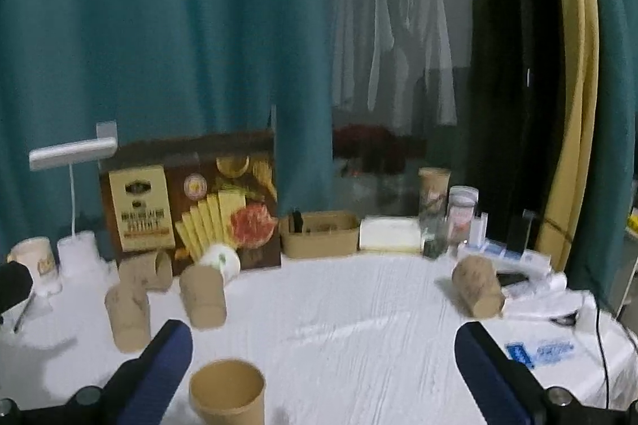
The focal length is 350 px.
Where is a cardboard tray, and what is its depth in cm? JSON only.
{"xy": [330, 233], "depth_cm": 68.1}
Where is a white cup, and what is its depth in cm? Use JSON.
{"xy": [35, 251], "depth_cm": 52.8}
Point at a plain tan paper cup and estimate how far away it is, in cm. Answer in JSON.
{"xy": [226, 391], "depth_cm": 31.7}
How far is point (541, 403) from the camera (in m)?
0.064
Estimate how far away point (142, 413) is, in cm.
7.1
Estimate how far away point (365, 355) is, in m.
0.427
